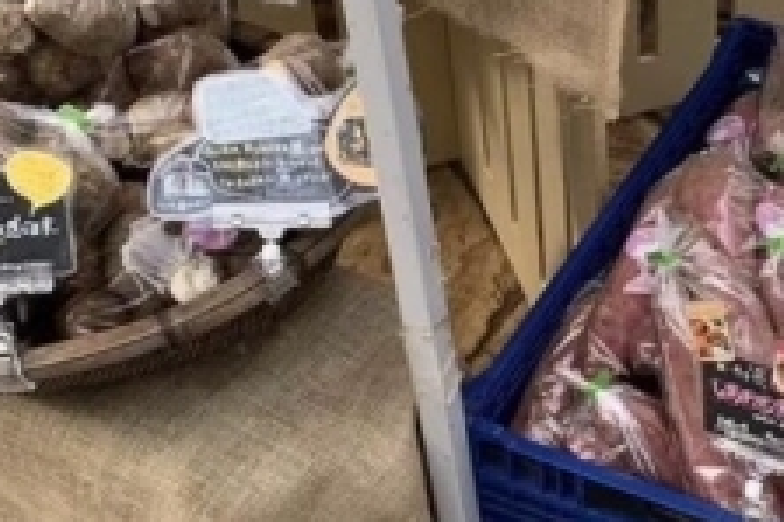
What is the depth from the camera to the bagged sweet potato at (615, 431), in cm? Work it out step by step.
Edge pixels: (561, 425), (680, 457)
Physical size across the line of sight: about 16.0 cm
Size in pixels = sqrt((680 - 561)^2 + (457 - 425)^2) = 123 px
Focal length: about 1720 px
Distance = focal length * physical size / size in pixels = 1720 * 16.0 / 123 = 223.7 cm
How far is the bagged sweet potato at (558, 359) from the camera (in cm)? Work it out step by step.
Edge pixels: (594, 282), (535, 441)
Physical size across the line of sight: about 22.8 cm
Size in pixels = sqrt((594 - 535)^2 + (441 - 282)^2) = 170 px
Distance = focal length * physical size / size in pixels = 1720 * 22.8 / 170 = 230.7 cm
